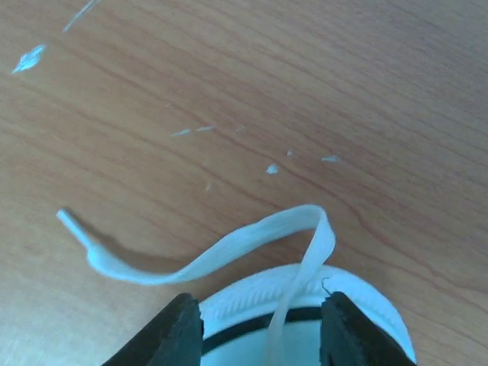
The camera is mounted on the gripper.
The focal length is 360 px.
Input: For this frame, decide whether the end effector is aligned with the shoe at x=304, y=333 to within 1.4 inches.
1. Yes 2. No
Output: 1. Yes
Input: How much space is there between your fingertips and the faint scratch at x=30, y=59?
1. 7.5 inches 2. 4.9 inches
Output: 2. 4.9 inches
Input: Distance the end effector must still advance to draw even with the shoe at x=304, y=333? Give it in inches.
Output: 0.2 inches.
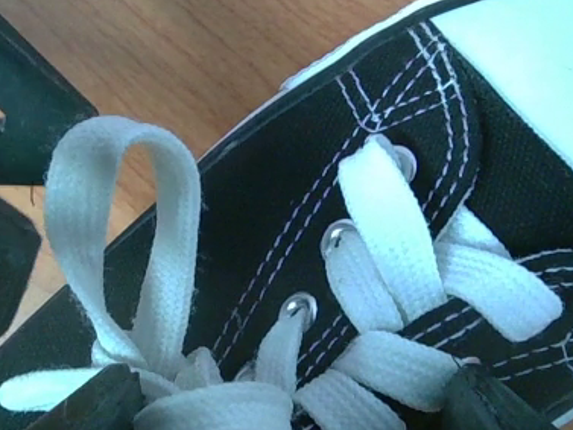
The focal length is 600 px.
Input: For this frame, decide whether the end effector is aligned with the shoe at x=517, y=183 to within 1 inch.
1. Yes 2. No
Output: 2. No
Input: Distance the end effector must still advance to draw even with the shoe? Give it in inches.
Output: 1.0 inches.
